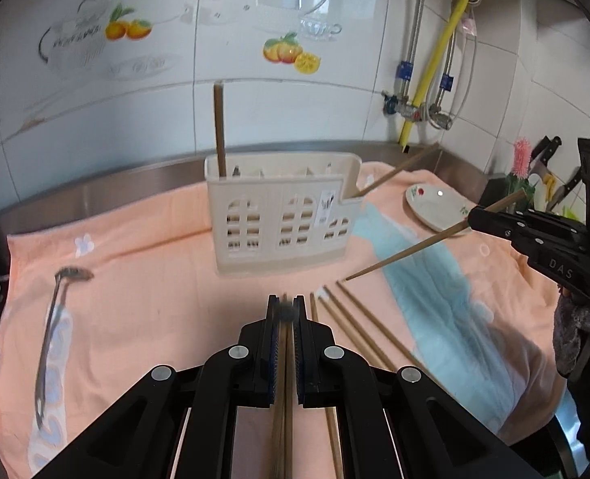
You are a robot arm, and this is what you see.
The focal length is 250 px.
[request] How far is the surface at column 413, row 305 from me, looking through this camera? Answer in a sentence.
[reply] The scene depth at the surface at column 413, row 305 is 31.8 centimeters.
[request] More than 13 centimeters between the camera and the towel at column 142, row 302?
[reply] yes
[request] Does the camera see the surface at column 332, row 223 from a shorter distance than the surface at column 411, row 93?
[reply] yes
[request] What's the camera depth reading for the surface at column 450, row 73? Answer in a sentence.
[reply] From the viewpoint of this photo, the surface at column 450, row 73 is 44.7 centimeters away.
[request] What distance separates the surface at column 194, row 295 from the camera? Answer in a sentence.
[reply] The surface at column 194, row 295 has a depth from the camera of 28.8 centimeters.
